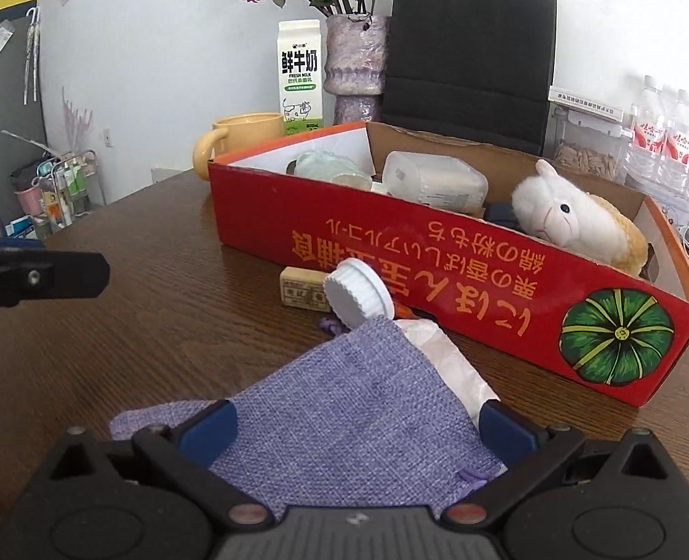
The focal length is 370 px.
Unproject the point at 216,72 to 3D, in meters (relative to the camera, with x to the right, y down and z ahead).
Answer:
(-0.344, -0.563, 0.848)

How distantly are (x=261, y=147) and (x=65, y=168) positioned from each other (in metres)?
1.584

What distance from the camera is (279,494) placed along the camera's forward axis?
11.3 centimetres

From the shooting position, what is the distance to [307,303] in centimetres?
21.9

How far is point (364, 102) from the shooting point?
585 mm

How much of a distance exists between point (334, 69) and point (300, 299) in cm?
49.7

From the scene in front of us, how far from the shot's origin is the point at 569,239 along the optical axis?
0.653 ft

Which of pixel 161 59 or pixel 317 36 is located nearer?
pixel 317 36

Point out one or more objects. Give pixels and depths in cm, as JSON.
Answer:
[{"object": "box", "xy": [458, 275], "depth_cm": 18.4}, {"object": "pouch", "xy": [353, 400], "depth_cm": 14.4}, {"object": "bench", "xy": [133, 315], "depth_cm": 21.9}]

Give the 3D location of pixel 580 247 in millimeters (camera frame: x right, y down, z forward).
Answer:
(149, -24, 202)

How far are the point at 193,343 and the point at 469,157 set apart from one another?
0.320m

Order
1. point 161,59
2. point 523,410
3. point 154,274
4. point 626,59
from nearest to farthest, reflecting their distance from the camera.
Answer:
1. point 523,410
2. point 154,274
3. point 626,59
4. point 161,59

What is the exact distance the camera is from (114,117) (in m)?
1.222

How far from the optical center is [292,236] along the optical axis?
0.792 feet

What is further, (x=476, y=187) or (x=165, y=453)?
(x=476, y=187)

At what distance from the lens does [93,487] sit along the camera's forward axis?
0.050 m

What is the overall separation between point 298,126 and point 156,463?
2.016 ft

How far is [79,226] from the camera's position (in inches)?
14.51
